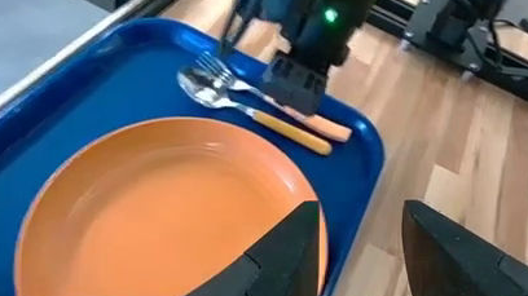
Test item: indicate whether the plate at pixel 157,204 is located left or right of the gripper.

left

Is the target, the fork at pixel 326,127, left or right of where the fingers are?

left

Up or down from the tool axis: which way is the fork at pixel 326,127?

down

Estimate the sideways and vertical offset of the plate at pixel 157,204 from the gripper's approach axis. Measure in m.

left 0.175 and down 0.132

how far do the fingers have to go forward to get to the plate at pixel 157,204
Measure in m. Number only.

0.260

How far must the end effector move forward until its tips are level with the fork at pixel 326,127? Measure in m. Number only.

0.381

